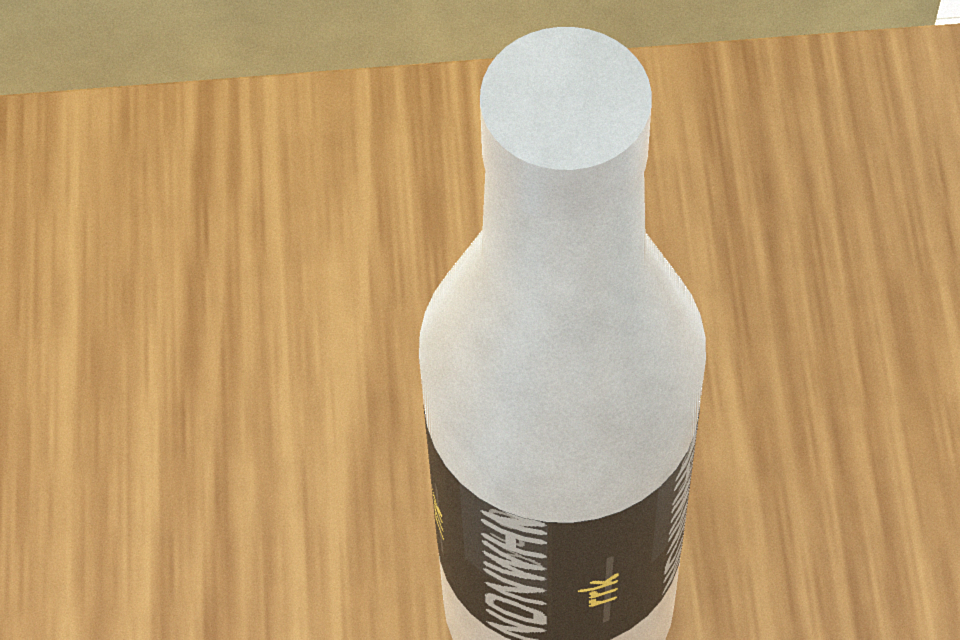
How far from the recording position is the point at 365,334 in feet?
2.154

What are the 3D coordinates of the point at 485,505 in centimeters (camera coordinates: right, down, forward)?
(0.1, 4.0, 50.7)

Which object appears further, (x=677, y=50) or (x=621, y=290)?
(x=677, y=50)

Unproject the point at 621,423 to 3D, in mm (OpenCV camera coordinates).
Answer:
(28, 21, 476)

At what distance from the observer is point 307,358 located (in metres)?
0.653

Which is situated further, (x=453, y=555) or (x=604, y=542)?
(x=453, y=555)

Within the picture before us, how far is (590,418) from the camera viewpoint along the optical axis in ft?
1.550

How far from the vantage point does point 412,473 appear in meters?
0.636

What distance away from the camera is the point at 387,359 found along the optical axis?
0.653m

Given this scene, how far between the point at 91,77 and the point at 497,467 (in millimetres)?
370

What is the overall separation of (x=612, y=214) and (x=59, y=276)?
279mm

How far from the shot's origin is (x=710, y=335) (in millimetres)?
654

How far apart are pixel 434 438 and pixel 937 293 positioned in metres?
0.206

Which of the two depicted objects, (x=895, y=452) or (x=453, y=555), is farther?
(x=895, y=452)

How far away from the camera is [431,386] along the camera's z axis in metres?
0.491

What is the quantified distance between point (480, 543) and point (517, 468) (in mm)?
49

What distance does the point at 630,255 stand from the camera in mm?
446

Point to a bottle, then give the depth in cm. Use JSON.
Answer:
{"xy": [562, 364], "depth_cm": 46.2}
